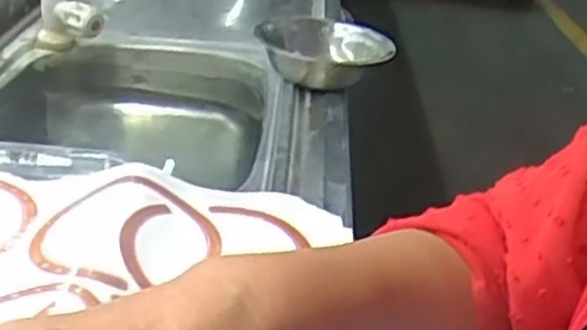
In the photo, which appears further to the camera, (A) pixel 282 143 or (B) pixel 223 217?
(A) pixel 282 143

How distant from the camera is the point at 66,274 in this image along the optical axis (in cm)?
52.0

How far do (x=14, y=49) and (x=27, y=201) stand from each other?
40.7 cm

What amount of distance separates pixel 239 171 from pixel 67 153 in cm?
25.8

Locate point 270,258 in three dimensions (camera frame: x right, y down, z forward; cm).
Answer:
(-0.9, 3.6, 30.4)

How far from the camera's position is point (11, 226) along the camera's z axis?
0.63 m

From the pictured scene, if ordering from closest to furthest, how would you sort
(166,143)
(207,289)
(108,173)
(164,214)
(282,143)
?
1. (207,289)
2. (164,214)
3. (108,173)
4. (282,143)
5. (166,143)

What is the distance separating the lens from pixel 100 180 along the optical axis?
68.4 centimetres

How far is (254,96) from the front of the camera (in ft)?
3.38

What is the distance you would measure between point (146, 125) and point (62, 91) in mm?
163

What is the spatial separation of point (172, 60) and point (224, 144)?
0.730 ft

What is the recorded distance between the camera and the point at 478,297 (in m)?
0.34

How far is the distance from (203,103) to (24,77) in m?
0.22

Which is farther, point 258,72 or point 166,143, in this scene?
point 258,72

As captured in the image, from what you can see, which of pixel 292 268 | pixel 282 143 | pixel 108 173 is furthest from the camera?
pixel 282 143

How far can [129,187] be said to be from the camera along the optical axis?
63.8 cm

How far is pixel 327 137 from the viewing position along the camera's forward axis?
2.607 ft

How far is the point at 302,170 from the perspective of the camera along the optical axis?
0.72 metres

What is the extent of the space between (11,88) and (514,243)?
0.71 meters

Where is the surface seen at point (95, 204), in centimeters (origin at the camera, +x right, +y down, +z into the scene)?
(-15.8, 3.1, 63.1)

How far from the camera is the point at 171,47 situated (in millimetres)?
1089

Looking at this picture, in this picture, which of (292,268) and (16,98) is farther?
(16,98)

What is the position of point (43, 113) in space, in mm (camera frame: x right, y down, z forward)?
(-308, -64, 979)
